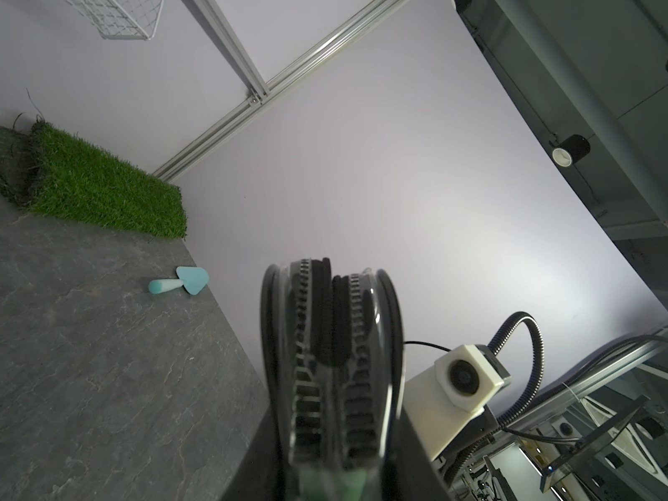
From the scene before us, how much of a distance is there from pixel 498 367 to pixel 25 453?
1.461ft

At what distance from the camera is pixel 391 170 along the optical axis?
749 millimetres

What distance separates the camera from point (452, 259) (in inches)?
28.51

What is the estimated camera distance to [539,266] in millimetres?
701

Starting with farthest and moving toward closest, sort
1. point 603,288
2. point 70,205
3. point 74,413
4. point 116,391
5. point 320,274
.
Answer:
1. point 603,288
2. point 70,205
3. point 116,391
4. point 74,413
5. point 320,274

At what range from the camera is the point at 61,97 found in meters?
0.478

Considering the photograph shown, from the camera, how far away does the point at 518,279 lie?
705 mm

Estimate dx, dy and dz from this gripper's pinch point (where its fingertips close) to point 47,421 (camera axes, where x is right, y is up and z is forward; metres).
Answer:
(-0.317, -0.129, 0.211)

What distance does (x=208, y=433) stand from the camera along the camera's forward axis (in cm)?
49.3

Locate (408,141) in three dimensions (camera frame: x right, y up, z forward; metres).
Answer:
(0.196, 0.270, 0.748)

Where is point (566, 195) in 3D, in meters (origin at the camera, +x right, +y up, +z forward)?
(0.567, 0.126, 0.701)

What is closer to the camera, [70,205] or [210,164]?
[70,205]

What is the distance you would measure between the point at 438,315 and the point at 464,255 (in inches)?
6.15

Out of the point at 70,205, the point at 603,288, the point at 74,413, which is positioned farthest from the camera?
the point at 603,288

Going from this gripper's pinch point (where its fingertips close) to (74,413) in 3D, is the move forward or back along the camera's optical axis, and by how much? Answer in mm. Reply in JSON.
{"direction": "forward", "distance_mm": 238}

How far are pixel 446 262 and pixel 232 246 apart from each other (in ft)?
1.878

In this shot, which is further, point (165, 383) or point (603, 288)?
point (603, 288)

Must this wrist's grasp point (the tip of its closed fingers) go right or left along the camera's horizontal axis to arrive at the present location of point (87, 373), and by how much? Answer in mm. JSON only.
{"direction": "left", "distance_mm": 328}

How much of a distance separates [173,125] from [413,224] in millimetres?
649

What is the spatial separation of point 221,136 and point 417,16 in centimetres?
61.9

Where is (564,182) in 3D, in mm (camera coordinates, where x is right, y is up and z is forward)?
(565, 157, 703)

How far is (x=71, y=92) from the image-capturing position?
0.482m

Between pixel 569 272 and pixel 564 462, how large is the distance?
15.14 inches

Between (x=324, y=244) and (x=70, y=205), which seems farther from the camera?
(x=324, y=244)

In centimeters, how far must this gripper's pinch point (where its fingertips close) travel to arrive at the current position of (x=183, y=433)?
48.3

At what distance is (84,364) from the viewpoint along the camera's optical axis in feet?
1.219

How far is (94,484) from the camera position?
12.43 inches
